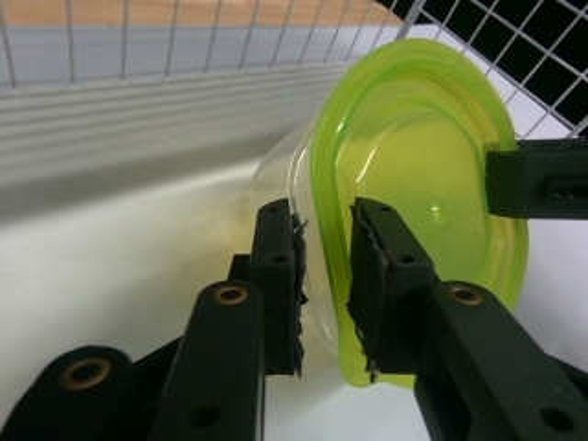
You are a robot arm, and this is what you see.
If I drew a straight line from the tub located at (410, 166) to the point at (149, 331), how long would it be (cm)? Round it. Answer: ~11 cm
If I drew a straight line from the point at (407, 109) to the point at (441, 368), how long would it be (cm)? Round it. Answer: ~9 cm
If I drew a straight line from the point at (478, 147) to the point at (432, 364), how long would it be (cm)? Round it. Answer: ~10 cm
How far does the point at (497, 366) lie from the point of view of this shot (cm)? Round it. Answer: It's roughly 5 cm from the lens.
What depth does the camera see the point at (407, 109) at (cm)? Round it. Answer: Around 13 cm.
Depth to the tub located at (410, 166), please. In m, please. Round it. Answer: That's 0.14 m.
